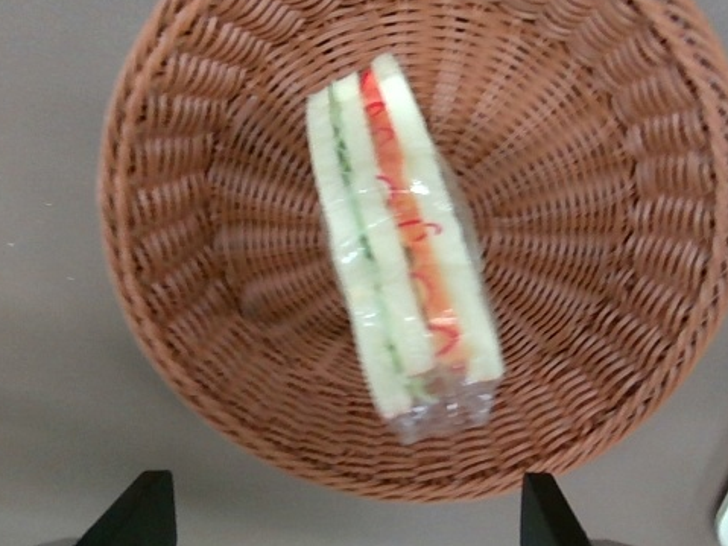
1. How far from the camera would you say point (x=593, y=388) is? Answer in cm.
about 30.5 centimetres
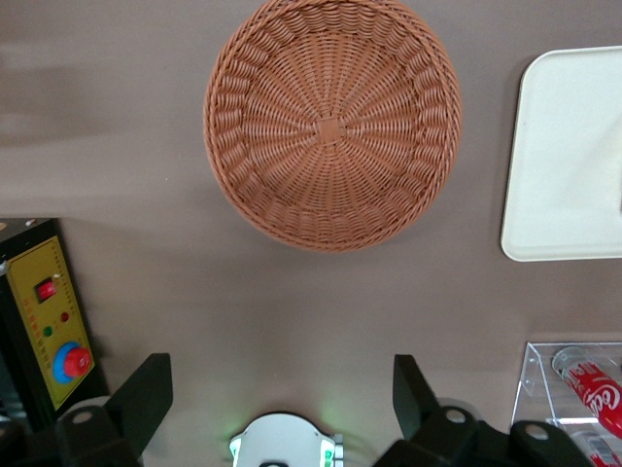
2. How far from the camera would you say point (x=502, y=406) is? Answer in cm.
about 63.0 centimetres
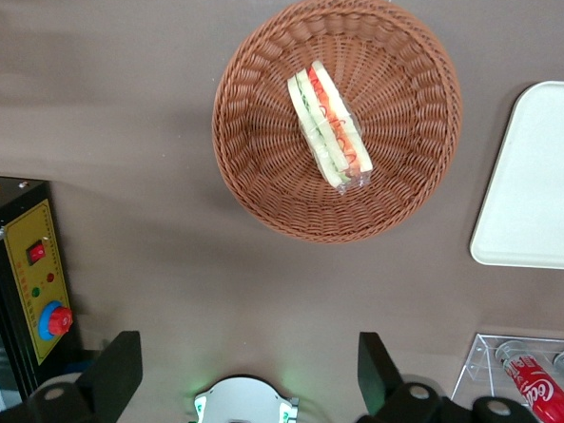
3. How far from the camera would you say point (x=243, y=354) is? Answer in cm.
about 66.4 centimetres
